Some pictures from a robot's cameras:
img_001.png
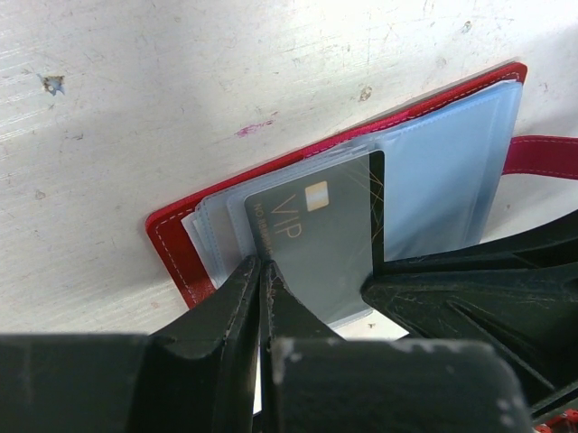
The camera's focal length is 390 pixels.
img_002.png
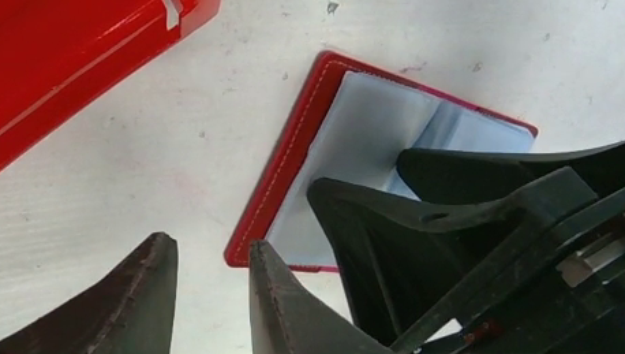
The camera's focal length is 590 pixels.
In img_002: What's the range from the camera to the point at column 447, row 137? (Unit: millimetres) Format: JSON {"result_mm": 301}
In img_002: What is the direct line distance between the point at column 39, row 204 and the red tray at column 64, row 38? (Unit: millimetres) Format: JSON {"result_mm": 81}
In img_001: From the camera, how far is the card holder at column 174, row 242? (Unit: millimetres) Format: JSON {"result_mm": 133}
